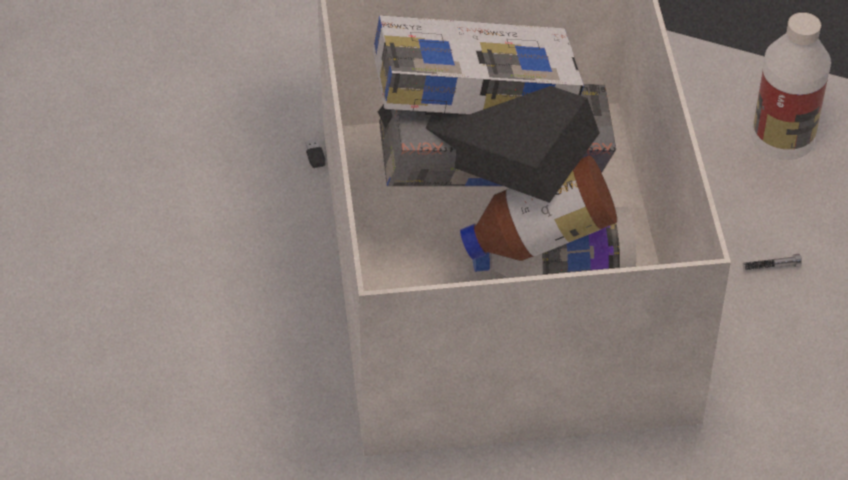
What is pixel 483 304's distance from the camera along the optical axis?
1718 mm

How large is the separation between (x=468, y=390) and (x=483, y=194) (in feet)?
1.000

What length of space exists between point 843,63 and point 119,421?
5.652ft

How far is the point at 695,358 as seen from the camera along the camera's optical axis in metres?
1.807

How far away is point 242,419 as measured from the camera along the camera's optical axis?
1.883 meters

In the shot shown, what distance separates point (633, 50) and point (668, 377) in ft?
1.190

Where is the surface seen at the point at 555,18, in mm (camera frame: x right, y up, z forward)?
(125, 211, 2037)

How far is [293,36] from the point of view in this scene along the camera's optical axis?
86.67 inches

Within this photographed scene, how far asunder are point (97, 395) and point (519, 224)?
1.328 feet

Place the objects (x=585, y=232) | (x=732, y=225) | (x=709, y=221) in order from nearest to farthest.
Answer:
(x=709, y=221) → (x=585, y=232) → (x=732, y=225)

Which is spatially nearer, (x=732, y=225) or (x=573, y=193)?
(x=573, y=193)

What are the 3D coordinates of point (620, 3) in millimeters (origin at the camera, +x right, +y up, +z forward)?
(187, 225, 2033)

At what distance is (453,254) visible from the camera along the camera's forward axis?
2005 millimetres

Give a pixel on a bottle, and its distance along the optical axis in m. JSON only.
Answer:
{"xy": [542, 221], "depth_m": 1.867}

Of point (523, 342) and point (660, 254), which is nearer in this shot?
point (523, 342)

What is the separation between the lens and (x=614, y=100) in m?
2.133

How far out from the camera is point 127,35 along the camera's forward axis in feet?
7.223

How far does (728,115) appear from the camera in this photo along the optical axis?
83.83 inches

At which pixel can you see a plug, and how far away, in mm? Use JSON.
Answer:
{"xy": [315, 154], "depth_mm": 2083}
